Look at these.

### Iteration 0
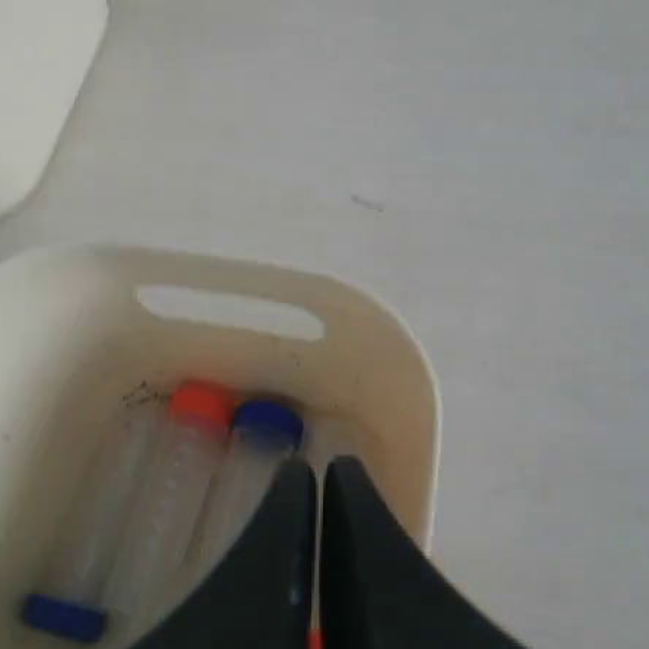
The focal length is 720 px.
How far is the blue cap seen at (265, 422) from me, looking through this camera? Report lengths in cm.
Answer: Looks like 34.4 centimetres.

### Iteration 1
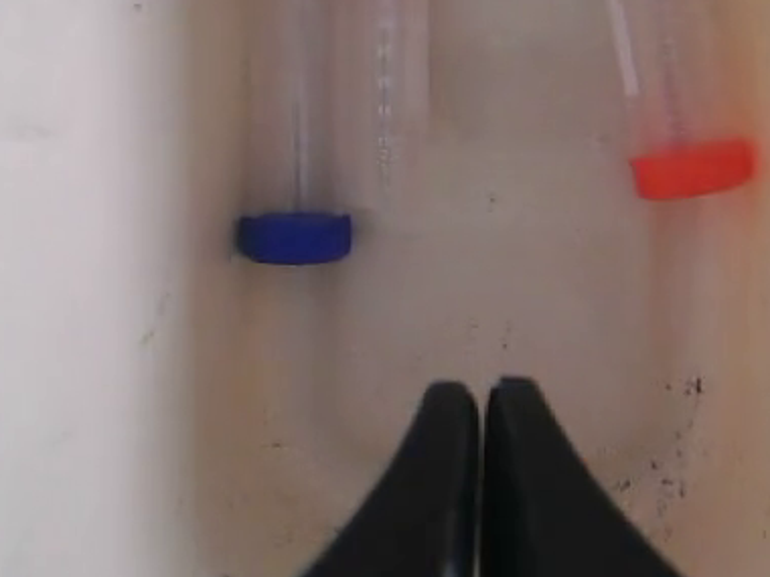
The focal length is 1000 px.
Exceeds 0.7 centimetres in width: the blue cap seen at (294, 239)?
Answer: yes
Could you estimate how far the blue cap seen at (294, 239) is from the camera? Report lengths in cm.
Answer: Roughly 30.9 centimetres.
